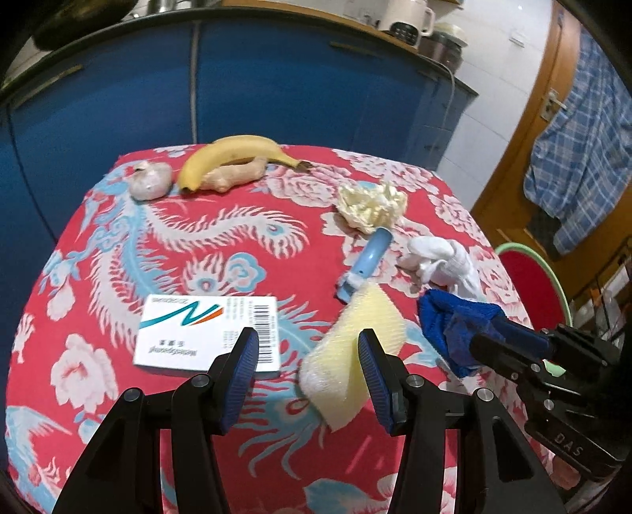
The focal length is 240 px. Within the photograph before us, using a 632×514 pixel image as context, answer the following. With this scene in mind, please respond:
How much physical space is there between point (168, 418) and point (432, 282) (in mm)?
225

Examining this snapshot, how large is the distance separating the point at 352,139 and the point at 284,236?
606mm

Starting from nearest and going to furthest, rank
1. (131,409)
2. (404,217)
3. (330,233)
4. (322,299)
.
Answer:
(131,409), (322,299), (330,233), (404,217)

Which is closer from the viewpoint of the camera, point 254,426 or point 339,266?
point 254,426

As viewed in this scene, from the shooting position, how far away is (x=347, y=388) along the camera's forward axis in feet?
0.395

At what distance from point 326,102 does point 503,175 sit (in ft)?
3.193

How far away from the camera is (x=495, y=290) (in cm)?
22.3

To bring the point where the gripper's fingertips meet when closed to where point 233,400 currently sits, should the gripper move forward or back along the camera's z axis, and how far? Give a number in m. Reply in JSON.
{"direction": "back", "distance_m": 0.054}

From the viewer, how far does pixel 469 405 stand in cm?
6.4

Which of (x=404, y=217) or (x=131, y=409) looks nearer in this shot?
(x=131, y=409)

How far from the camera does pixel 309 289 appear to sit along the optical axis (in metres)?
0.185

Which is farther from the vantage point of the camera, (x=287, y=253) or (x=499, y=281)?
(x=499, y=281)

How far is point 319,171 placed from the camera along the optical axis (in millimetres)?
304

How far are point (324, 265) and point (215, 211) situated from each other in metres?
0.120

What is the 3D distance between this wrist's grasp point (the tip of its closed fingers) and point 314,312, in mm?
43

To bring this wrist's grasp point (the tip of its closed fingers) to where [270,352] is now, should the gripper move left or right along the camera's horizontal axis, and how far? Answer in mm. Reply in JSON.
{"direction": "left", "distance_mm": 22}

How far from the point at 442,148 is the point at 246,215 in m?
1.247

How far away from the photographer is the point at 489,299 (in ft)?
0.696

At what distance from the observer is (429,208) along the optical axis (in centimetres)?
29.9

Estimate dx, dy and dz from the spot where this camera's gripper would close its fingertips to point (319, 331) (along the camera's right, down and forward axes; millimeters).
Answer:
(6, 7, 34)

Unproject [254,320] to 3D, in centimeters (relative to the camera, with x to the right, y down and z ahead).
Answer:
(-3.3, 3.0, 14.1)

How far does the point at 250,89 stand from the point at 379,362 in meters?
0.529

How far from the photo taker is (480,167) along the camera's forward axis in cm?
96.7

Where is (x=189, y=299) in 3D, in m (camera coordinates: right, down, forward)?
(-0.077, 0.018, 0.141)

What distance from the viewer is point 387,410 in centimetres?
6.9

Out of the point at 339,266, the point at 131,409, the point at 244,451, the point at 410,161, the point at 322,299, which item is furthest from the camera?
the point at 410,161

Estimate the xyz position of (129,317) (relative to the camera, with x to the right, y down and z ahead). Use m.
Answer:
(-0.134, 0.035, 0.141)
